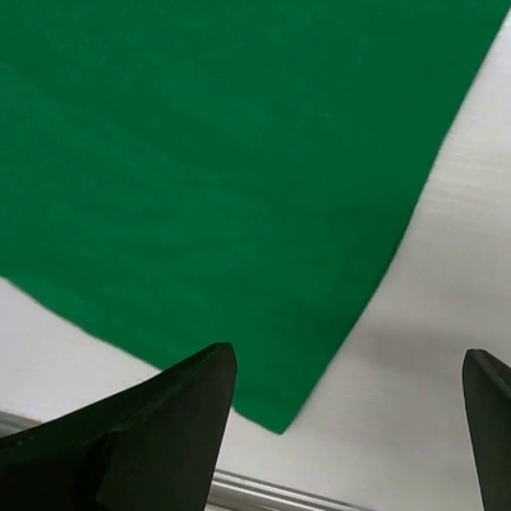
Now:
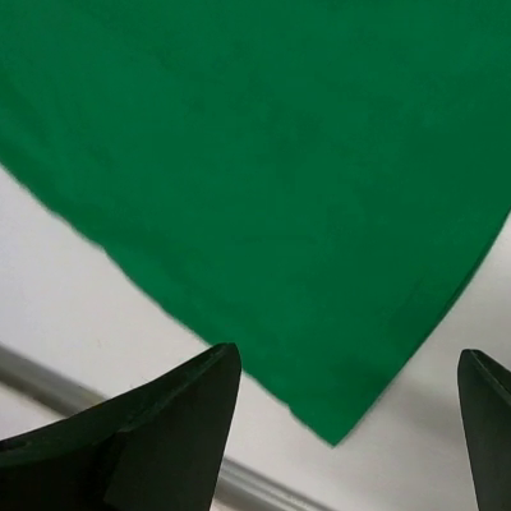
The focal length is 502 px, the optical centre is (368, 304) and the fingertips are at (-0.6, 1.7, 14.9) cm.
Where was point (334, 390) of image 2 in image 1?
[273, 384]
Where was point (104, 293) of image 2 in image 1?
[17, 322]
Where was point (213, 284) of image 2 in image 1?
[133, 300]
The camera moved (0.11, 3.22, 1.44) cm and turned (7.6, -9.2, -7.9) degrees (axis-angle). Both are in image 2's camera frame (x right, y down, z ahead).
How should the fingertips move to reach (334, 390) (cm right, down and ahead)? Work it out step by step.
Same point in image 1: (273, 384)
Lens distortion: small
Corrected for the turn = (273, 384) rotated by (-7.6, 9.2, 7.9) degrees = (338, 443)
Parallax in y = 443 − 390 = 53 px
Pixels from centre = 443 − 304 = 139 px
Depth = (focal length × move down − pixels from centre × move ahead) ÷ parallax = (502 × 3.22 − 139 × 1.44) ÷ 53 = (1616.44 − 200.16) ÷ 53 = 1416.28 ÷ 53 = 26.7 cm
Right of the camera = (x − centre x) × depth ÷ focal length = (334 − 368) × 26.7 ÷ 502 = -1.8 cm
Down from the camera = (y − centre y) × depth ÷ focal length = (390 − 304) × 26.7 ÷ 502 = 4.6 cm
From the fingertips = (right, down, depth) − fingertips = (-1.8, 4.6, 26.7) − (-0.6, 1.7, 14.9) = (-1.2, 2.9, 11.8) cm
Is that point where the fingertips would close? no
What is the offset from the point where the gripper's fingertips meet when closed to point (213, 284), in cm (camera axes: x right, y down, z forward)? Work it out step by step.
Same point in image 1: (133, 300)
Lens distortion: small
Corrected for the turn = (133, 300) rotated by (-7.6, 9.2, 7.9) degrees = (222, 340)
Parallax in y = 340 − 284 = 56 px
Pixels from centre = 340 − 304 = 36 px
Depth = (focal length × move down − pixels from centre × move ahead) ÷ parallax = (502 × 3.22 − 36 × 1.44) ÷ 56 = (1616.44 − 51.84) ÷ 56 = 1564.6 ÷ 56 = 27.9 cm
Right of the camera = (x − centre x) × depth ÷ focal length = (213 − 368) × 27.9 ÷ 502 = -8.6 cm
Down from the camera = (y − centre y) × depth ÷ focal length = (284 − 304) × 27.9 ÷ 502 = -1.1 cm
From the fingertips = (right, down, depth) − fingertips = (-8.6, -1.1, 27.9) − (-0.6, 1.7, 14.9) = (-8.0, -2.8, 13.0) cm
Is that point where the fingertips would close? no
